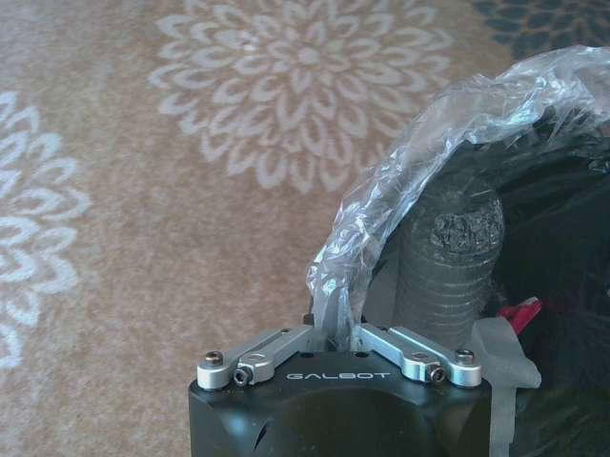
> Let me know the depth of point <287, 95>.
A) 30.8 cm B) 95.7 cm C) 168.6 cm D) 54.3 cm
D
> Let me know the depth of point <394, 121>.
A) 34.6 cm B) 54.1 cm C) 84.7 cm D) 132.4 cm
B
> Let me know the depth of point <47, 133>.
A) 20.0 cm B) 50.5 cm C) 31.8 cm
B
> Let me know the depth of point <294, 188>.
A) 26.6 cm B) 50.2 cm
B
> Let me know the depth of point <110, 113>.
A) 99.3 cm B) 51.9 cm
B
